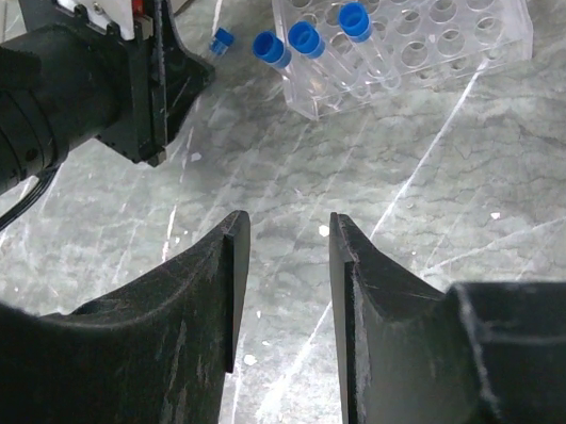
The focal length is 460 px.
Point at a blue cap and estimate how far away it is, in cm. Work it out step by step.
Pixel: (306, 41)
Opposite edges: (293, 27), (321, 55)
Span in the image = sqrt((321 - 293)^2 + (55 - 27)^2) = 40 px
Actual span: about 1.8 cm
Distance = focal length * actual span / span in the image = 460 * 1.8 / 40 = 20.7 cm
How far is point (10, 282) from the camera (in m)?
0.39
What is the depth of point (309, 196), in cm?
29.0
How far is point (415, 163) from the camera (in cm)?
26.6
